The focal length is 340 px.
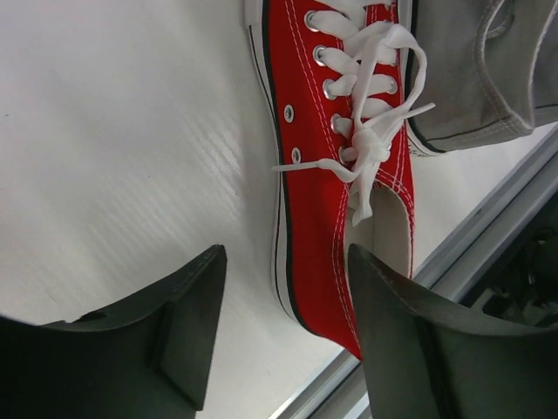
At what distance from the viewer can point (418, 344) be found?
0.068 m

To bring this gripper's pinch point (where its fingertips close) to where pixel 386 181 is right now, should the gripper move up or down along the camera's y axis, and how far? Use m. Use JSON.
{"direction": "up", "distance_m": 0.033}

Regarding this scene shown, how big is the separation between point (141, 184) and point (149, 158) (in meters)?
0.014

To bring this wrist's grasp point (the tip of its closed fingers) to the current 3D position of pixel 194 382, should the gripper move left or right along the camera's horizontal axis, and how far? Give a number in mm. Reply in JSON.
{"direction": "left", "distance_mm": 27}

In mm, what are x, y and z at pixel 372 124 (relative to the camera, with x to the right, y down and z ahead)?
(40, -38, 153)

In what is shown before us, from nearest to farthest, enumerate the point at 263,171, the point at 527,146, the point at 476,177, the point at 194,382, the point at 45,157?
the point at 194,382
the point at 45,157
the point at 263,171
the point at 476,177
the point at 527,146

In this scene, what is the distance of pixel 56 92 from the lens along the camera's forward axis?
0.157 m

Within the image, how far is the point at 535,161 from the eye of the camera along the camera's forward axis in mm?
308

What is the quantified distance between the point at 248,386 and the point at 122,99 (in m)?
0.174

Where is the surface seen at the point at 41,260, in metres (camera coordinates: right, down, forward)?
(-0.114, 0.024, 0.158)

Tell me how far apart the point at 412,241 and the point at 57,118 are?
7.04 inches

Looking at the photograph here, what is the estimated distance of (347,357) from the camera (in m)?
0.231

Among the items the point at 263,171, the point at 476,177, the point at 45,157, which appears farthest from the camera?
the point at 476,177

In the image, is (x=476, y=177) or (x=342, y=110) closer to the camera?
(x=342, y=110)

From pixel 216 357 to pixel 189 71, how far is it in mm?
159

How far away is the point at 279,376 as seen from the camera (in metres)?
0.210

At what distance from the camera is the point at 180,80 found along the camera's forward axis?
0.178 meters

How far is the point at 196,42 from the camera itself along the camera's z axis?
0.592 ft

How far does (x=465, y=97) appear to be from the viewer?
0.626 ft

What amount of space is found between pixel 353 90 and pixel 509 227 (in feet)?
0.720

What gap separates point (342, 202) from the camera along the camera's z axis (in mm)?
153

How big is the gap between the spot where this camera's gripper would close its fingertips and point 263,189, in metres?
0.060

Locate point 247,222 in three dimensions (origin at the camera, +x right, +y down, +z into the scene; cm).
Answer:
(-2.1, 0.7, 19.6)

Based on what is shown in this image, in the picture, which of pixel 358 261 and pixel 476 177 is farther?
pixel 476 177

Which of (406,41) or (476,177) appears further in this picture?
(476,177)

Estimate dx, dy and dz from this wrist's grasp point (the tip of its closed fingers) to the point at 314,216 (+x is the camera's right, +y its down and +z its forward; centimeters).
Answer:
(1.3, -1.6, 0.8)

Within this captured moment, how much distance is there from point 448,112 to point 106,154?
0.621 feet
